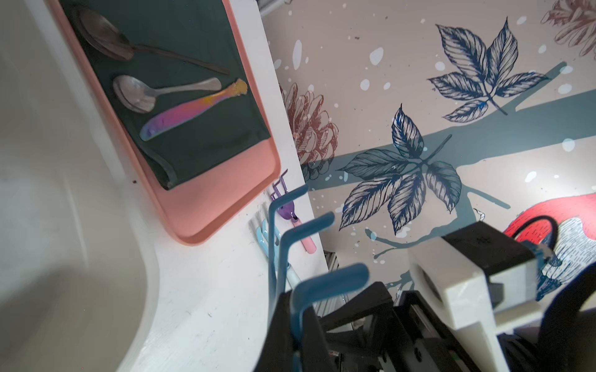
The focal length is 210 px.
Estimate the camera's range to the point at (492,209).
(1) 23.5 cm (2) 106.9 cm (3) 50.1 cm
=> (3)
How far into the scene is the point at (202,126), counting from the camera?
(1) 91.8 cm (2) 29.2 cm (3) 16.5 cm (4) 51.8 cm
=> (2)
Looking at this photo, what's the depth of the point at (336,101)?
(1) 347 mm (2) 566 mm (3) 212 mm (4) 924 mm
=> (2)
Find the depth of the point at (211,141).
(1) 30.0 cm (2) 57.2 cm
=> (1)
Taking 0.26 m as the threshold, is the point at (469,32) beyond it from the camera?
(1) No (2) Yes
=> (2)
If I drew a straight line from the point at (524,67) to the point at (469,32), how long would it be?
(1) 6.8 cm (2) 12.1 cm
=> (2)
